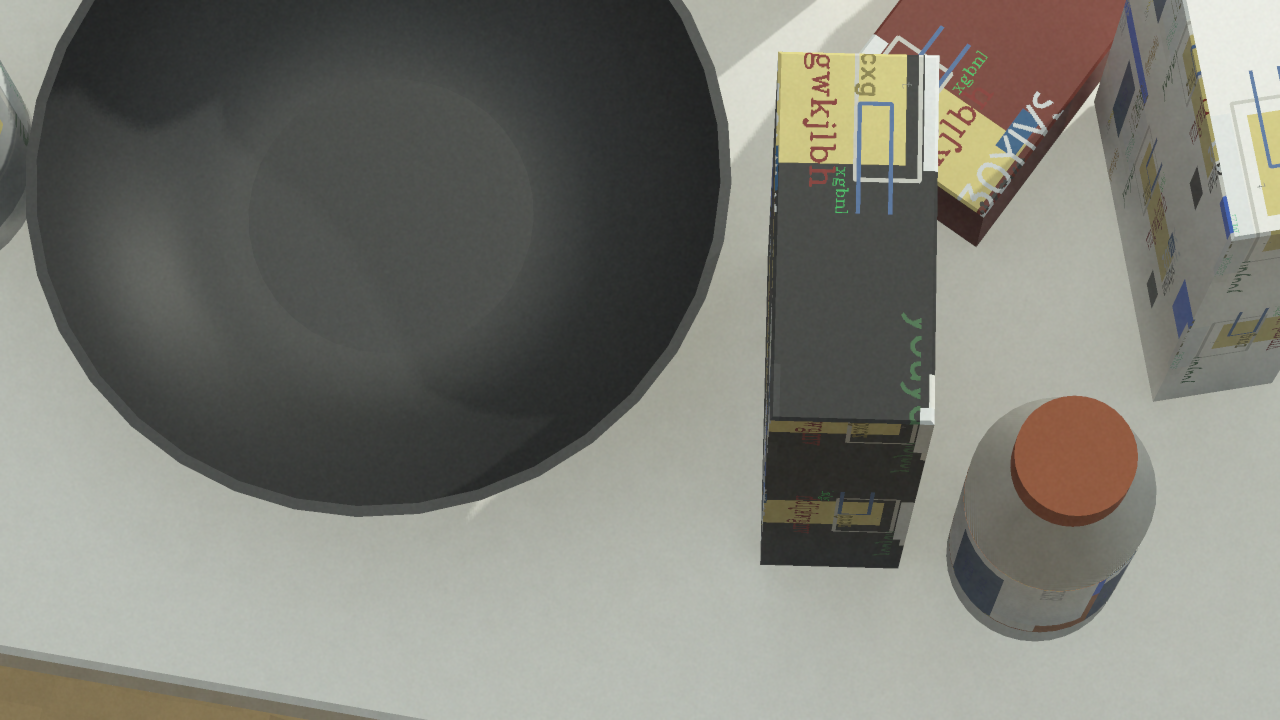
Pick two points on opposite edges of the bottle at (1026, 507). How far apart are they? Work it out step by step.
True size: about 4.6 cm
Endpoints: (965, 480), (1133, 554)
Size in the image = sqrt((1133 - 965)^2 + (554 - 480)^2) = 184 px
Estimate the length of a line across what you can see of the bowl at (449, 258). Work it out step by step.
True size: about 18.5 cm
Endpoints: (34, 258), (718, 258)
Size in the image = 718 - 34 = 684 px
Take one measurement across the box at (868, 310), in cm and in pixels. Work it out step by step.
True size: about 3.9 cm
Endpoints: (766, 308), (935, 312)
Size in the image = sqrt((935 - 766)^2 + (312 - 308)^2) = 169 px
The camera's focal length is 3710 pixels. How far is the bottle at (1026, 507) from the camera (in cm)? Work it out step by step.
Depth = focal length * true size / size in the image = 3710 * 4.6 / 184 = 92.8 cm
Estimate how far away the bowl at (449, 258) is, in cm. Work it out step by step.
Depth = focal length * true size / size in the image = 3710 * 18.5 / 684 = 100.3 cm
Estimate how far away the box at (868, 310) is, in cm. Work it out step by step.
Depth = focal length * true size / size in the image = 3710 * 3.9 / 169 = 85.6 cm
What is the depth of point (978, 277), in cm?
104.2
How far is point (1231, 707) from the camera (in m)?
1.011
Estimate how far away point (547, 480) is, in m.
1.031
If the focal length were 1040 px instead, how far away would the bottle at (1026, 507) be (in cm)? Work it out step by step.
Depth = focal length * true size / size in the image = 1040 * 4.6 / 184 = 26.0 cm
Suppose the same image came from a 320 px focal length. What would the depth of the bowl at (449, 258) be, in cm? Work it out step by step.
Depth = focal length * true size / size in the image = 320 * 18.5 / 684 = 8.7 cm
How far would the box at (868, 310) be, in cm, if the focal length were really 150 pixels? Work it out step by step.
Depth = focal length * true size / size in the image = 150 * 3.9 / 169 = 3.5 cm
